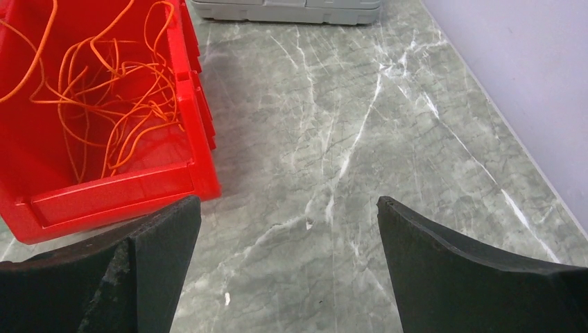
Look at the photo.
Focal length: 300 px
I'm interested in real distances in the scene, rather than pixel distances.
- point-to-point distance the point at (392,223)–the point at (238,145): 158 mm.
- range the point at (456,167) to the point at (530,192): 59 mm.
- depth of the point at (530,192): 237 mm.
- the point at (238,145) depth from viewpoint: 250 mm.
